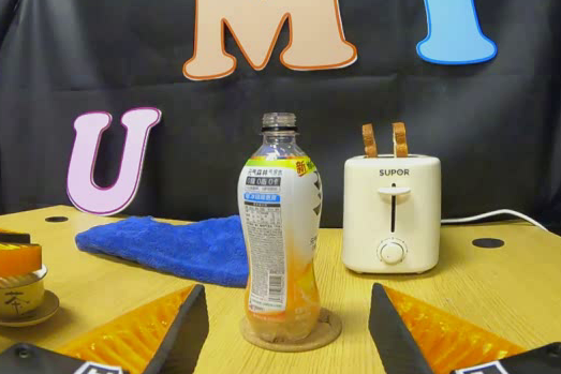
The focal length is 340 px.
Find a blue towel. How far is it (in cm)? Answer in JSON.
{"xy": [195, 251], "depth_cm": 43.8}
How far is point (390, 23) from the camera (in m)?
0.631
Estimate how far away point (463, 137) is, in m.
0.598
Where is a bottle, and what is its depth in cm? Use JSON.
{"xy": [281, 181], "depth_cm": 23.0}
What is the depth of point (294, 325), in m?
0.238
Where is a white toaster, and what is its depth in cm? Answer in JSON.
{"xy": [392, 187], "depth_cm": 38.9}
